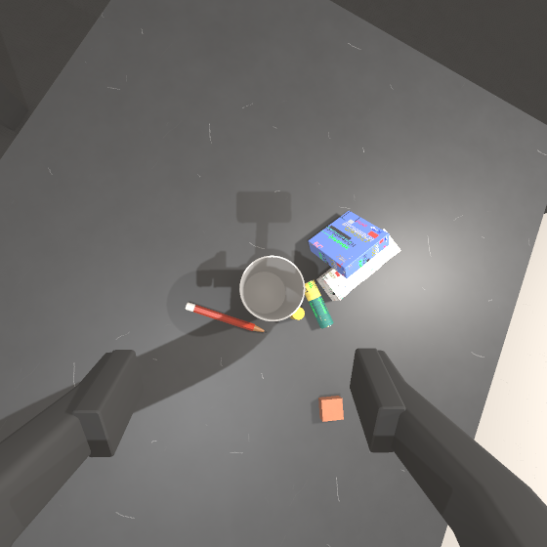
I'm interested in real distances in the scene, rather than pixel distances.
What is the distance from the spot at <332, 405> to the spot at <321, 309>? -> About 13.7 centimetres.
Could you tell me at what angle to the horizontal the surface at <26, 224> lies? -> About 0°.
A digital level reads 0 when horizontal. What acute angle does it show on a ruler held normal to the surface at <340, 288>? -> About 89°.
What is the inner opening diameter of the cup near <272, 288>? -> About 7.6 centimetres.
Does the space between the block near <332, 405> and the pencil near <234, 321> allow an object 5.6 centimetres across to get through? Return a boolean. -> True
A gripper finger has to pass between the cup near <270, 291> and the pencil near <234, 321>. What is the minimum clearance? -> About 1.5 centimetres.
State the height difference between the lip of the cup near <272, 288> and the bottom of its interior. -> About 7.9 centimetres.
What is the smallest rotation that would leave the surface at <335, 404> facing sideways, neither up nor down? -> About 89°.
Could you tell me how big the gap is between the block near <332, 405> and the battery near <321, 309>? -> About 9.9 centimetres.
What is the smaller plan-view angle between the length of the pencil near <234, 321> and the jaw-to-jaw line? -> About 18°.
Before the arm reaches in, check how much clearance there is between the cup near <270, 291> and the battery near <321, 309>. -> About 2.0 centimetres.
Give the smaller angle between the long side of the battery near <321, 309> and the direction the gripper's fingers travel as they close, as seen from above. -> About 65°.
